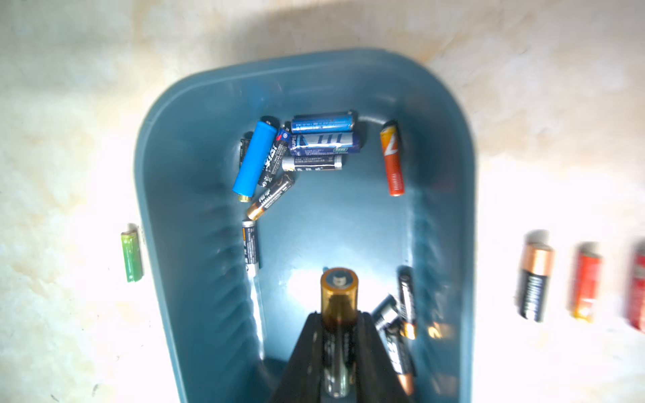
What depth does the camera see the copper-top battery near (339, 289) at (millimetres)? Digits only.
77
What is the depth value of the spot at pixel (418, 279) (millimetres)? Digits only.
166
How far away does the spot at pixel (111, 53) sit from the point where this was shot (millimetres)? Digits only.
177
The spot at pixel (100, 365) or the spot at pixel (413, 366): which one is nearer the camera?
spot at pixel (413, 366)
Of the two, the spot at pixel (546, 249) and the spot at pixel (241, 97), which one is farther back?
spot at pixel (546, 249)
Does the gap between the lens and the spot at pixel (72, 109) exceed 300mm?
No.
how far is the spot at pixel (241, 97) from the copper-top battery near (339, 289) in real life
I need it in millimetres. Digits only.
103
